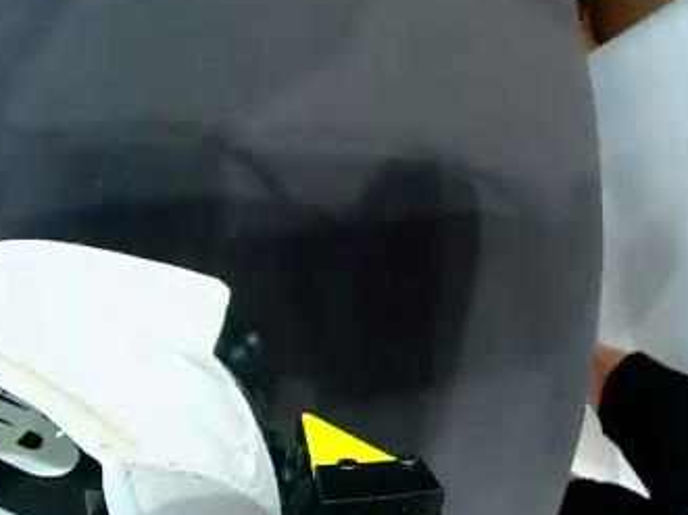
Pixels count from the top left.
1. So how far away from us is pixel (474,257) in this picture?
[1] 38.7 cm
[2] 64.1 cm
1
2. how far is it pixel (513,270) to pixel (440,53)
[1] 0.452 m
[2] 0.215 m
2
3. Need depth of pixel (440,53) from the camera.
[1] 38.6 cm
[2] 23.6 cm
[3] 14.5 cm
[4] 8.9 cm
1
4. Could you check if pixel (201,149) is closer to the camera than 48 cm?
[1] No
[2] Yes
2
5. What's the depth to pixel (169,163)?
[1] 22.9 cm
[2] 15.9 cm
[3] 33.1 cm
3
